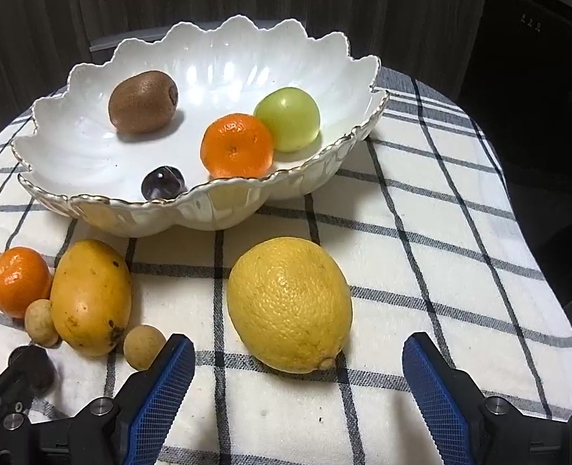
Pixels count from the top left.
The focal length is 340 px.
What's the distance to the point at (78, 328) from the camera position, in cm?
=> 13 centimetres
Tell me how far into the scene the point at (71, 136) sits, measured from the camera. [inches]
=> 10 inches
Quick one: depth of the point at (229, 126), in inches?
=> 8 inches
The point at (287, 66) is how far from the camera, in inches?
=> 12 inches
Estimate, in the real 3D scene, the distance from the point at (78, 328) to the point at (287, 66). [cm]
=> 28 centimetres
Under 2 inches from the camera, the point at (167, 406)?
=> No
